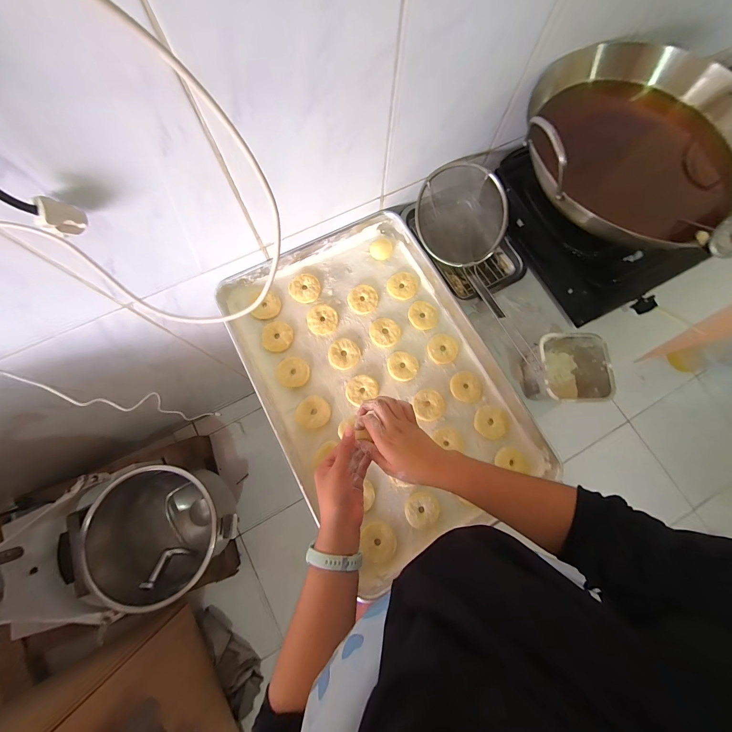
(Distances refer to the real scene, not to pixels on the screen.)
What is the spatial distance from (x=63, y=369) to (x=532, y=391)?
890 mm

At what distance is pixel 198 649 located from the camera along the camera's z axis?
37.87 inches

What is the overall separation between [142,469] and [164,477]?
10.60 inches

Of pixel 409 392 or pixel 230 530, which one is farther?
pixel 230 530

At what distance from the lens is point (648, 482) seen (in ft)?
3.88

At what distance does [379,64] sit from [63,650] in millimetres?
1857

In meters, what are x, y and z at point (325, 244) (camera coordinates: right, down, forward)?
(-0.083, -0.248, 0.629)

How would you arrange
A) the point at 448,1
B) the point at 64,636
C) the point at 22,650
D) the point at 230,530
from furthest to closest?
1. the point at 64,636
2. the point at 22,650
3. the point at 230,530
4. the point at 448,1

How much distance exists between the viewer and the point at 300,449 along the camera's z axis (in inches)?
21.79

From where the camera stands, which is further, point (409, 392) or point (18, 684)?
point (18, 684)

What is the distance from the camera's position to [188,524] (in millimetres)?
1046

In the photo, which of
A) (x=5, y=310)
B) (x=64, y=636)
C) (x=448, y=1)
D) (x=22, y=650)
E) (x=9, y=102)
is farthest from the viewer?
(x=64, y=636)

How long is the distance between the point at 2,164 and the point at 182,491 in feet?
3.32

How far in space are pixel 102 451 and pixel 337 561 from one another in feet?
4.42

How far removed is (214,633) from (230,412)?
72.8cm

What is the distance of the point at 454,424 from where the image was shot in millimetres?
566

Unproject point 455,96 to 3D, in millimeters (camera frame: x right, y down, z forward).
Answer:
(143, -430, 493)

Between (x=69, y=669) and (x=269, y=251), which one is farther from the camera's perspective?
(x=69, y=669)

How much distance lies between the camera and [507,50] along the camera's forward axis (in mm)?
461

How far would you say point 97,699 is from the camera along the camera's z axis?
0.67m

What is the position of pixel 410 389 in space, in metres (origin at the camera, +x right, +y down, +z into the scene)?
(0.085, 0.044, 0.589)

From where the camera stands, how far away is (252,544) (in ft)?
3.78

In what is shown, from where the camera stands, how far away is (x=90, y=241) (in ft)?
1.30
